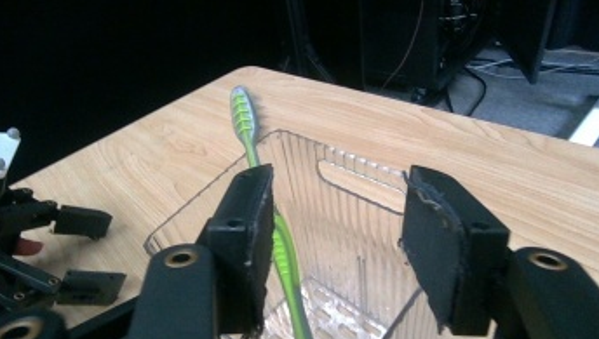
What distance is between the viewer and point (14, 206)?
284mm

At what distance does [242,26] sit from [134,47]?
39.5 centimetres

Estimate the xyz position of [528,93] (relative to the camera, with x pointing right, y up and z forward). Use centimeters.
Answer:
(95.5, 31.9, 157.2)

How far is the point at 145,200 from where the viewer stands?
37.2cm

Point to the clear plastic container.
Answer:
[352, 233]

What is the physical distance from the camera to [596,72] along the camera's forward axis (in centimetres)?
160.2

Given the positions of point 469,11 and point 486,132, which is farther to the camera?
point 469,11

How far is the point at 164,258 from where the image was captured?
0.07m

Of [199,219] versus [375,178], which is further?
[199,219]

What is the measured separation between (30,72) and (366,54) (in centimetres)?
120.3

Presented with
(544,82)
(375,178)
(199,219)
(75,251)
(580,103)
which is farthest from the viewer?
(544,82)

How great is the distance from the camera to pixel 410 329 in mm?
129

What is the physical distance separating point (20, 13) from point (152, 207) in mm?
772

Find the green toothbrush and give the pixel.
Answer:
(288,265)

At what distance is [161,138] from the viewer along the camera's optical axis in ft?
1.53

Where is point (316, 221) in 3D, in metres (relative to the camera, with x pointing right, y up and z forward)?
(0.010, -0.031, 0.221)

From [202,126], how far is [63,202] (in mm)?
175

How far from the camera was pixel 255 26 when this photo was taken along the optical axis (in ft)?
4.41

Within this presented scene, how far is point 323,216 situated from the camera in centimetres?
21.4
